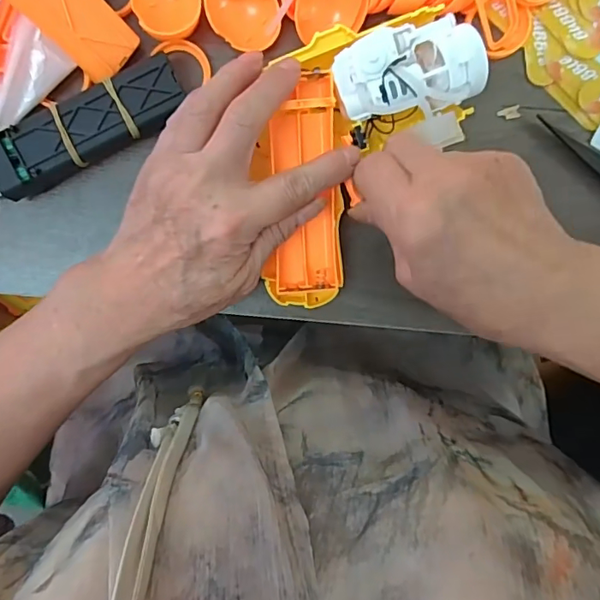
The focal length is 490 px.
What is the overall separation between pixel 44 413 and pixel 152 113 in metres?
0.163

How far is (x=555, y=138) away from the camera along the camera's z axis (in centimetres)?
28.9

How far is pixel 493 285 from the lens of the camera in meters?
0.208

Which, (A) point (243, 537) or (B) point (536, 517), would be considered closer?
(A) point (243, 537)

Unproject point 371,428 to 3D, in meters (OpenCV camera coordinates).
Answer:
(0.035, 0.064, 0.252)

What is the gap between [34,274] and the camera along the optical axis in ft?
0.890

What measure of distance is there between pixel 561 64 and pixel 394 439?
227 millimetres

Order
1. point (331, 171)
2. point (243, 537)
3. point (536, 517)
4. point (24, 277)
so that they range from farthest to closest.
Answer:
1. point (24, 277)
2. point (331, 171)
3. point (536, 517)
4. point (243, 537)

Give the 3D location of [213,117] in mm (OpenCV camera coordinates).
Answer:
(-40, -83, 219)

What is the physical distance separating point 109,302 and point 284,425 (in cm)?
10.3

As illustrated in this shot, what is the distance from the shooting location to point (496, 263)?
8.10 inches

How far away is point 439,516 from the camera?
18.3 cm

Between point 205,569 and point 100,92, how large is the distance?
0.226 meters

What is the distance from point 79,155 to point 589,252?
0.244 metres

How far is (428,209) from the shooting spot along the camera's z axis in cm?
20.2

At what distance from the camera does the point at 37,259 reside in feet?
0.885

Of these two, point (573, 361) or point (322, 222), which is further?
point (322, 222)

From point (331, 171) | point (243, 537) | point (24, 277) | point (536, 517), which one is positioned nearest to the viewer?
point (243, 537)

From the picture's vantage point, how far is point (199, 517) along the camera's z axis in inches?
7.05

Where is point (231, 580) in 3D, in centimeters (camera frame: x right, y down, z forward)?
(-2.3, 9.0, 15.9)

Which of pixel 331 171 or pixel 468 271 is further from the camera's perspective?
pixel 331 171

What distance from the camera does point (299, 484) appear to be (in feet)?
0.668

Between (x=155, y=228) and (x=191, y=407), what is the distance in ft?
0.320
